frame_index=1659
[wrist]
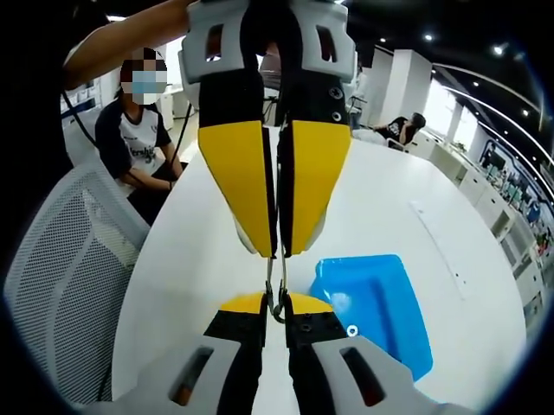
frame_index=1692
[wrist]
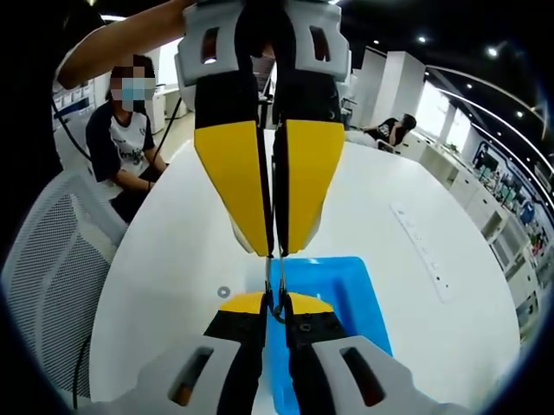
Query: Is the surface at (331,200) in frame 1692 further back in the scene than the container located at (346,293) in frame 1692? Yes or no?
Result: yes
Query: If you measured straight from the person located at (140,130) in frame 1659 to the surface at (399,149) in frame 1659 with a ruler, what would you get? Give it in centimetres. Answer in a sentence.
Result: Measured in 3D, the distance from the person located at (140,130) in frame 1659 to the surface at (399,149) in frame 1659 is 239.1 cm.
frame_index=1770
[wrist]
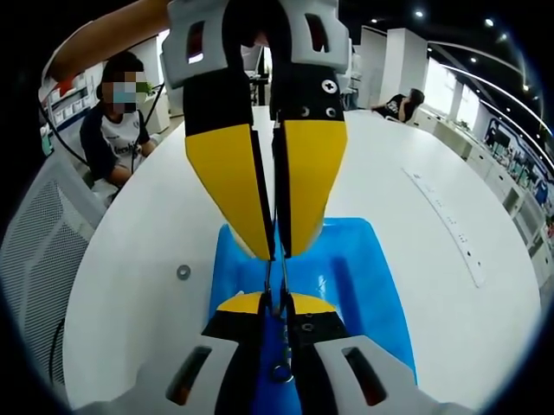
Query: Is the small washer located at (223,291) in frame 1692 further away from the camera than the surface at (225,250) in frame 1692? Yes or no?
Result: no
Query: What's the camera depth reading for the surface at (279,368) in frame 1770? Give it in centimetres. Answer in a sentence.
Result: The estimated depth of the surface at (279,368) in frame 1770 from the camera is 10.0 cm.
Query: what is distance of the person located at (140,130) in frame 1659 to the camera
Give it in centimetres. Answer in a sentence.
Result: The estimated depth of the person located at (140,130) in frame 1659 from the camera is 55.5 cm.
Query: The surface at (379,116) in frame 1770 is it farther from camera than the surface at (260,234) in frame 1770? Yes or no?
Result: yes
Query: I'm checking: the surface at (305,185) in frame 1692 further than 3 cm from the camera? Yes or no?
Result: yes
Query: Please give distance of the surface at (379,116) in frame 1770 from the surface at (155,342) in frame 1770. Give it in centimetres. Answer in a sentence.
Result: Taking depth into account, the surface at (379,116) in frame 1770 and the surface at (155,342) in frame 1770 are 232.7 cm apart.
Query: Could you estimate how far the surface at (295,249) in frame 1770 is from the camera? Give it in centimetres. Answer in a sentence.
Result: Looking through the camera, the surface at (295,249) in frame 1770 is about 6.6 cm away.
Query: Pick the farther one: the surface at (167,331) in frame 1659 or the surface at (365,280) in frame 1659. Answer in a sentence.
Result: Between the surface at (167,331) in frame 1659 and the surface at (365,280) in frame 1659, the object deeper in the scene is the surface at (365,280) in frame 1659.
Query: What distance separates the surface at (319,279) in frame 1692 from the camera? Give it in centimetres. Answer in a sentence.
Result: The surface at (319,279) in frame 1692 sits 22.9 cm from the camera.
